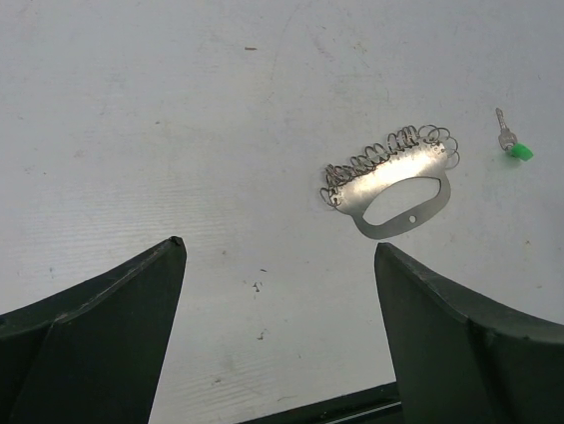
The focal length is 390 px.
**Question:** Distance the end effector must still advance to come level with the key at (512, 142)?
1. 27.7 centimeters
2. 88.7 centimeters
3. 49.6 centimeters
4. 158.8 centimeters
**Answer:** 1

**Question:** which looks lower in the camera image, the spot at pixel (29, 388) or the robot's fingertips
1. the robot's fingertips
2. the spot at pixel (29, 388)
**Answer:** 2

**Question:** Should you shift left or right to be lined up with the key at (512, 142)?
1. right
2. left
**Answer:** 1

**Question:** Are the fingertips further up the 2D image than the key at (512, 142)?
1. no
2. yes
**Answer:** 1

